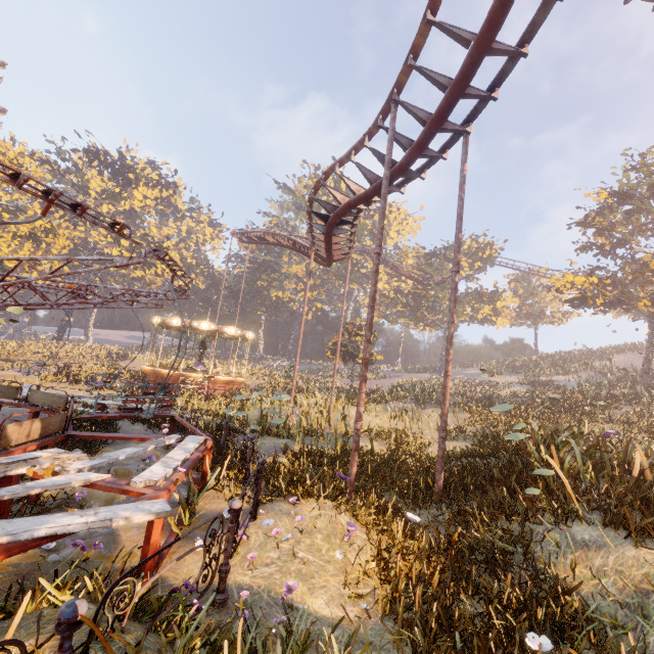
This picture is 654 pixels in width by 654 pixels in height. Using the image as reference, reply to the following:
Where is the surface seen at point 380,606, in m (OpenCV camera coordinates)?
(0.69, 3.60, 4.21)

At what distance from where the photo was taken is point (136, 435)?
668cm

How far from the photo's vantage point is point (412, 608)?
415cm

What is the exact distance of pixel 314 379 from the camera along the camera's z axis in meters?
40.3

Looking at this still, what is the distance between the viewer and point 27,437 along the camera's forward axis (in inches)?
204

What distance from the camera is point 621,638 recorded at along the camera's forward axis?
11.6ft

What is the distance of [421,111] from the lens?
820 centimetres

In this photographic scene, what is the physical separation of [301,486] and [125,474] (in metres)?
3.73

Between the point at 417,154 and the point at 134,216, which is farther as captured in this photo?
the point at 134,216

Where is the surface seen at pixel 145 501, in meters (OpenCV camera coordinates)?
(-2.03, 1.95, 3.66)

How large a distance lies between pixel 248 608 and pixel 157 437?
12.7ft

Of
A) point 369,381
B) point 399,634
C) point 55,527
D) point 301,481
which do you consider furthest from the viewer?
point 369,381

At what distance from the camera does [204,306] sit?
6384 centimetres

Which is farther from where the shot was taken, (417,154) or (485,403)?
(485,403)

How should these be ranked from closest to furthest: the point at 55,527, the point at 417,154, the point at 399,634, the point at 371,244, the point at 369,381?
the point at 55,527 < the point at 399,634 < the point at 417,154 < the point at 369,381 < the point at 371,244

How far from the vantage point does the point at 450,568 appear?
14.8 feet

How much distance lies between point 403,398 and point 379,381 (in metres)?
17.9

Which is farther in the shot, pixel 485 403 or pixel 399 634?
pixel 485 403

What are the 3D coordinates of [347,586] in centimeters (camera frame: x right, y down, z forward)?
(29, 361, 455)

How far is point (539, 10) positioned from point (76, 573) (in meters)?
12.3

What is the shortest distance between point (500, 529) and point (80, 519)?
593 centimetres

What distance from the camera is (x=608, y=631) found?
3578mm

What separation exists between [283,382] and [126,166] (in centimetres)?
3718
